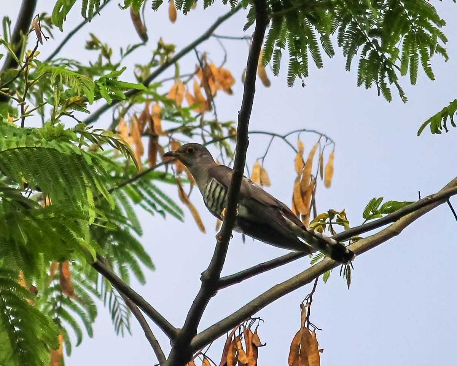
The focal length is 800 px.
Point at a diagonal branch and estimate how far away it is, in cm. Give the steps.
Location: (166, 65)
Endpoints: (86, 124), (240, 7)
Size in pixels = sqrt((240 - 86)^2 + (124 - 7)^2) = 193 px
Real size ≈ 38.2 cm
Distance = focal length * real size / size in pixels = 800 * 38.2 / 193 = 158.3 cm
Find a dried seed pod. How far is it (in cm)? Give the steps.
Location: (329, 171)
Endpoints: (326, 187), (332, 151)
Size in pixels = sqrt((332 - 326)^2 + (187 - 151)^2) = 36 px
Real size ≈ 5.9 cm
Distance = focal length * real size / size in pixels = 800 * 5.9 / 36 = 131.1 cm
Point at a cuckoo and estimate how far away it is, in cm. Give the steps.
Location: (254, 207)
Endpoints: (167, 152), (347, 262)
Size in pixels = sqrt((347 - 167)^2 + (262 - 152)^2) = 211 px
Real size ≈ 33.7 cm
Distance = focal length * real size / size in pixels = 800 * 33.7 / 211 = 127.8 cm
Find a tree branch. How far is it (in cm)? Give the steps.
Location: (259, 269)
Endpoints: (217, 284), (305, 251)
Size in pixels = sqrt((305 - 217)^2 + (284 - 251)^2) = 94 px
Real size ≈ 13.3 cm
Distance = focal length * real size / size in pixels = 800 * 13.3 / 94 = 113.2 cm
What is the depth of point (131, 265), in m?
1.259
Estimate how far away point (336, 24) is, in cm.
104.9
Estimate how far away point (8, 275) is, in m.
0.966
